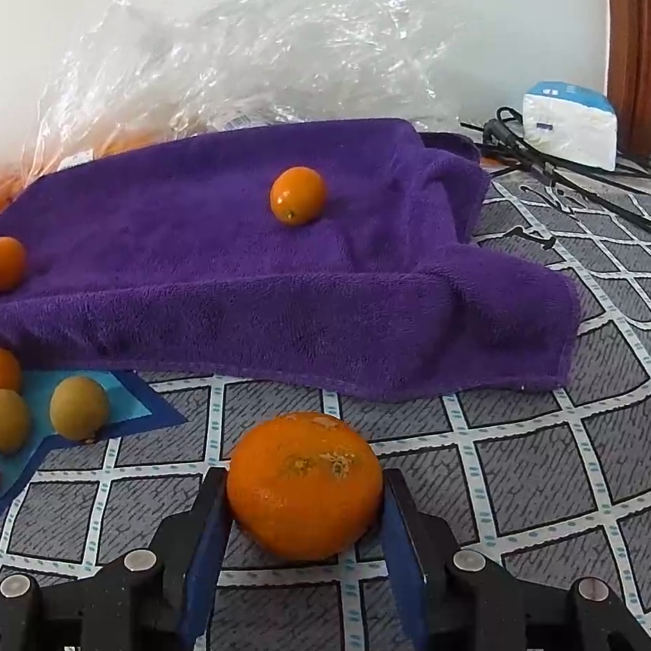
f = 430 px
If the purple towel at pixel <163, 263> swapped spots with whatever lies at the centre of the frame, would the purple towel at pixel <163, 263> head right or left? -> Right
Moving the purple towel at pixel <163, 263> the least distance sideways to touch a side border, which border, left or right, would it touch? -> Left
